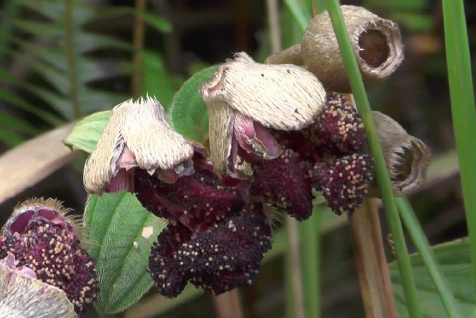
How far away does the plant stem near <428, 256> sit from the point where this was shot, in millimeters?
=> Approximately 109 millimeters.
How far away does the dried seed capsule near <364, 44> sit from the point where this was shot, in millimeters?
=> Approximately 108 millimeters.
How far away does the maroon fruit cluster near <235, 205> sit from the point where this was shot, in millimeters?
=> Approximately 105 millimeters.
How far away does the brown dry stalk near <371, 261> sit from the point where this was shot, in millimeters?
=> Approximately 116 millimeters.
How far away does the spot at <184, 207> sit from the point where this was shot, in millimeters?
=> Approximately 106 millimeters.
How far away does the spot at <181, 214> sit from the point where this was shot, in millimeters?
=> Approximately 107 millimeters.
